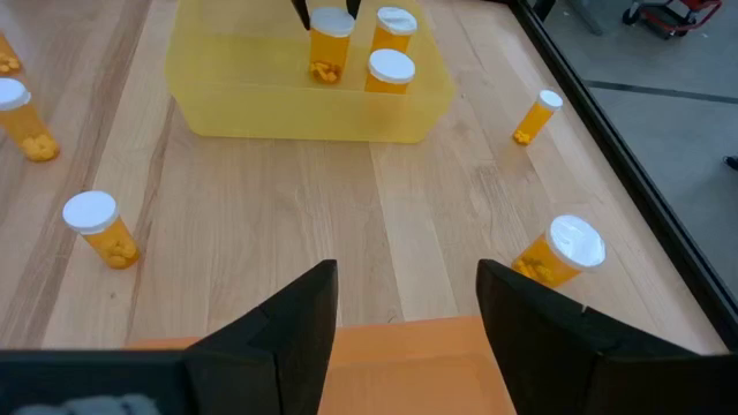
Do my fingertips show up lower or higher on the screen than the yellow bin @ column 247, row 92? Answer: The fingertips are lower in the photo.
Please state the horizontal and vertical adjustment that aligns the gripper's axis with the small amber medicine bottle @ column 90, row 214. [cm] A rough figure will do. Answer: The gripper should go 17 cm to the left and 2 cm down.
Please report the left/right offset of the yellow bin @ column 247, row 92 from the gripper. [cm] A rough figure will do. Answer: Roughly 11 cm to the left.
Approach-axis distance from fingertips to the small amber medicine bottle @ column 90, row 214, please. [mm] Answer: Something like 105 mm.
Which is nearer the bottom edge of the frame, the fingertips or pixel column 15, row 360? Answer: Pixel column 15, row 360 is closer to the bottom edge than the fingertips.
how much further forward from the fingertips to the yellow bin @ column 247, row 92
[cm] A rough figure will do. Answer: About 22 cm, forward only.
